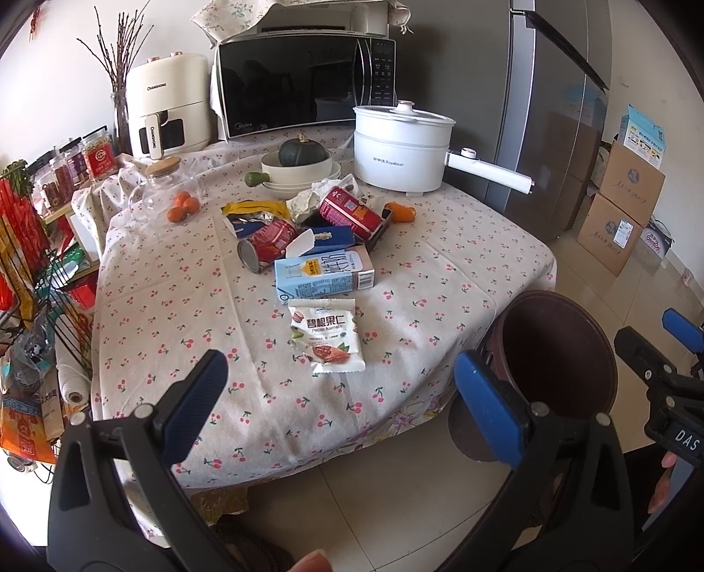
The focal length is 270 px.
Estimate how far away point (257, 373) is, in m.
0.259
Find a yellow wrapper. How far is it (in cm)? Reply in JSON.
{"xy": [255, 209], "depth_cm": 43.7}
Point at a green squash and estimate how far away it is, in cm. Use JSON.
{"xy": [302, 161], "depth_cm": 50.2}
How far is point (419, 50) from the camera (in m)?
0.623
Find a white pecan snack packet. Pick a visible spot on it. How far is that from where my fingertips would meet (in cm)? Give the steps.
Where the fingertips would meet: pixel (339, 347), depth ≈ 13.1 cm
White pecan snack packet: pixel (328, 337), depth ≈ 28.8 cm
Ahead = object depth − fingertip depth = 28.8 − 13.1 = 15.7 cm
Right of the fingertips ≈ -1.3 cm
Down from the fingertips ≈ 3.1 cm
Distance = √(ahead² + right² + down²) = √(15.7² + (-1.3)² + 3.1²) = 16.1 cm
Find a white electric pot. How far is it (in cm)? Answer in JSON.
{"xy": [401, 148], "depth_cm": 48.8}
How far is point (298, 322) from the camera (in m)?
0.296
